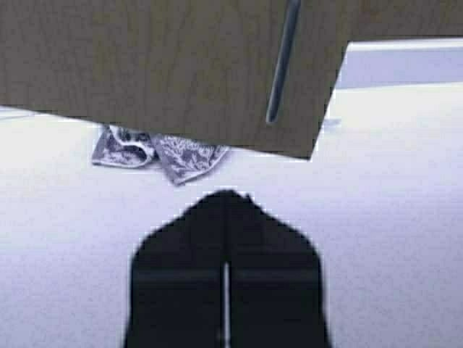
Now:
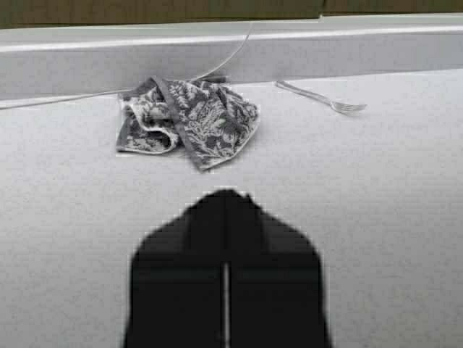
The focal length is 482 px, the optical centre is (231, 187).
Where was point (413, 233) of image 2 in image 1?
[385, 248]
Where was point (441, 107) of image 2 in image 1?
[418, 119]
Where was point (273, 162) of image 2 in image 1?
[249, 175]
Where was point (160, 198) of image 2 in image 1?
[134, 212]
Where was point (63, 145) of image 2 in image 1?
[38, 157]
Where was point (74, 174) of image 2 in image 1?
[48, 187]
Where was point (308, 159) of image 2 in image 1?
[284, 172]
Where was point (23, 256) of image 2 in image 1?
out of view
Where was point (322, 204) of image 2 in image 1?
[296, 217]
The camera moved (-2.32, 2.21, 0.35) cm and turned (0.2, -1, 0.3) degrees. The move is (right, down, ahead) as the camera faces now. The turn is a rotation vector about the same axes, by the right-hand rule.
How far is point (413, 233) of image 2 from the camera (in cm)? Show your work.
In image 1: (385, 248)
Lens distortion: small
With the camera's turn undone = (385, 248) rotated by (-0.2, 1, -0.3) degrees = (395, 249)
Parallax in x = 395 - 413 = -18 px
Pixels from centre = 395 - 231 = 164 px
Depth = (focal length * move right - pixels from centre * move ahead) / parallax = (482 * (-2.32) - 164 * 0.35) / (-18) = (-1118.24 - 57.4) / (-18) = -1175.64 / (-18) = 65.3 cm
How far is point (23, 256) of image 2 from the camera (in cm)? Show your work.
In image 1: out of view, so can't triangulate
Estimated depth ≈ 58.9 cm
